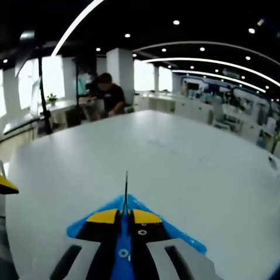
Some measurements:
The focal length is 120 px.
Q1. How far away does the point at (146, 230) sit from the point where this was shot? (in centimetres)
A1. 7.0cm

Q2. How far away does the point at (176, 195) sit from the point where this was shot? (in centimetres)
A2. 26.0cm

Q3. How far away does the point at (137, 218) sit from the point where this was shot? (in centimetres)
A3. 8.5cm

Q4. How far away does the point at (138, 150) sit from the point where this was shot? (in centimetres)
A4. 44.8cm

